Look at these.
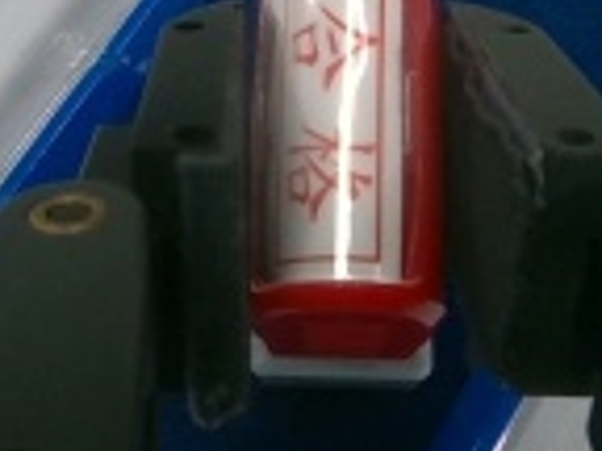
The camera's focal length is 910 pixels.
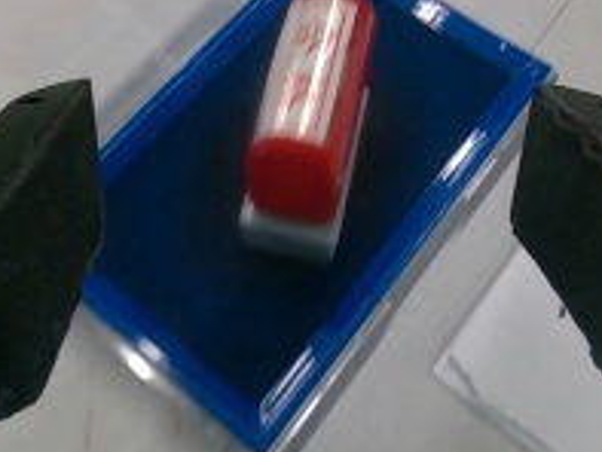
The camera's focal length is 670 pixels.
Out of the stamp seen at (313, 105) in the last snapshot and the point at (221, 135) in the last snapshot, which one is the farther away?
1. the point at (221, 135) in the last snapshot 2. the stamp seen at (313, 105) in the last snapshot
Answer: 1
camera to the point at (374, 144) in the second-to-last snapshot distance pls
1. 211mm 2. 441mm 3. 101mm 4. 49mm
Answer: 3
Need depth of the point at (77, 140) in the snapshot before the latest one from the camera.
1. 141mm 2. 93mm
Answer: 1
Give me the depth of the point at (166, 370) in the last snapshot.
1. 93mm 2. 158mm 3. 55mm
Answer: 2
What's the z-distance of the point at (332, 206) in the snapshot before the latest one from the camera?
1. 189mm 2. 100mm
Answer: 2
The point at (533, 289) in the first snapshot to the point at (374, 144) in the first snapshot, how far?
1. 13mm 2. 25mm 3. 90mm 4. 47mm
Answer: 2
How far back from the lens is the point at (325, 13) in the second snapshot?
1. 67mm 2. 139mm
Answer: 2
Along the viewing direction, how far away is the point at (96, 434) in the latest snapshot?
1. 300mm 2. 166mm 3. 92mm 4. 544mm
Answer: 2
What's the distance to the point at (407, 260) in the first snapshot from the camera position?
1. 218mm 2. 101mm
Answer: 2
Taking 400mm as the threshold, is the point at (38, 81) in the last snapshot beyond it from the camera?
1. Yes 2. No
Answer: 2
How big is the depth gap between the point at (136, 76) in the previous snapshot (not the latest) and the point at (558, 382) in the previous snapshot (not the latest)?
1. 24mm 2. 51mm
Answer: 2
